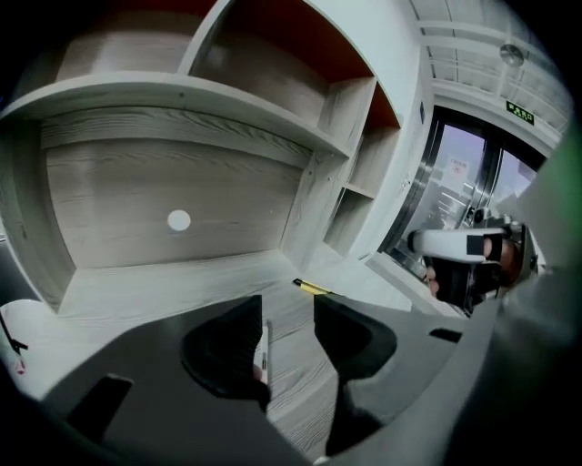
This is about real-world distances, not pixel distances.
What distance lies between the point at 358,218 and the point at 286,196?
309 mm

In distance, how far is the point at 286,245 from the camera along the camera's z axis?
44.9 cm

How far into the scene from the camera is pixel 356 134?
9.42 inches

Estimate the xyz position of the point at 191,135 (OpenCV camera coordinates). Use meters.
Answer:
(-0.172, -0.168, 0.177)

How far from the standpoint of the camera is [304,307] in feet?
0.967

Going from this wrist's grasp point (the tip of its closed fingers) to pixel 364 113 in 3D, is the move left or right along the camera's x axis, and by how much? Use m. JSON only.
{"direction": "right", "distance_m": 0.150}

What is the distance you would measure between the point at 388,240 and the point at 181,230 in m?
2.374

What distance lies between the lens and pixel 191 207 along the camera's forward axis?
25.7cm

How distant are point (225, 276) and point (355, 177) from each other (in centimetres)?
56.6

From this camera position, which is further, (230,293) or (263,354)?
(230,293)

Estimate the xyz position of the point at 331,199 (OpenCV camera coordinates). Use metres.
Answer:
(0.095, -0.074, 0.306)

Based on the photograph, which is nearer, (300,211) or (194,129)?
(194,129)

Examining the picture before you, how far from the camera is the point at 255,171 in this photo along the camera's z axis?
301 millimetres

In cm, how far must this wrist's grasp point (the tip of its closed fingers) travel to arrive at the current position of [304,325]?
20.2

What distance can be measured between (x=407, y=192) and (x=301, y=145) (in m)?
2.032

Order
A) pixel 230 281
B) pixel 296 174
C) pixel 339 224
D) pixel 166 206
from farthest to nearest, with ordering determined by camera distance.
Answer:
1. pixel 339 224
2. pixel 296 174
3. pixel 230 281
4. pixel 166 206

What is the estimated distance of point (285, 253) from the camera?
1.495 feet

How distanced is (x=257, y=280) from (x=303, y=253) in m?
0.148

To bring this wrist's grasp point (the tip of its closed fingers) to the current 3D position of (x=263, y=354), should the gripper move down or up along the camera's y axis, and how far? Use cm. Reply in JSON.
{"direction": "down", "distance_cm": 15.2}

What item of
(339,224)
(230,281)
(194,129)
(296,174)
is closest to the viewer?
(194,129)

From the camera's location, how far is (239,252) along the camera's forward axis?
1.297ft

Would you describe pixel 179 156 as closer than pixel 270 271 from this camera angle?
Yes

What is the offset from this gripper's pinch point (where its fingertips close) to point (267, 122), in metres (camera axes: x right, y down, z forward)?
(-0.044, -0.229, 0.074)

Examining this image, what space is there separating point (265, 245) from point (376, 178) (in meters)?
0.464

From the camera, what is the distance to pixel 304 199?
0.377 meters

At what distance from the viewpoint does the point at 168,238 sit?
253 millimetres

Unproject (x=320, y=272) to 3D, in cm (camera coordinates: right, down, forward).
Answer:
(9.8, 13.4, 43.1)
